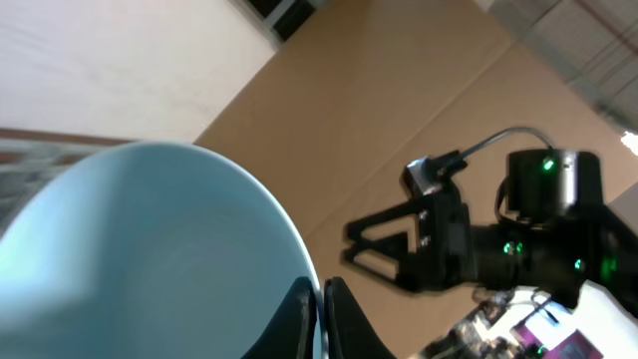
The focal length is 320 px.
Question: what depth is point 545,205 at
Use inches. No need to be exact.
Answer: around 11in

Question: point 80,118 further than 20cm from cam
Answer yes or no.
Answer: yes

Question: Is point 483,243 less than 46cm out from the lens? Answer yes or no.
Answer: yes

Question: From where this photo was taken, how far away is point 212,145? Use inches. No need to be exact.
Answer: around 36in

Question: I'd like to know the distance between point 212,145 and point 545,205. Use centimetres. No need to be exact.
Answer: around 81cm

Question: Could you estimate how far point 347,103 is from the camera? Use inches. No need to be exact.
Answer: around 33in

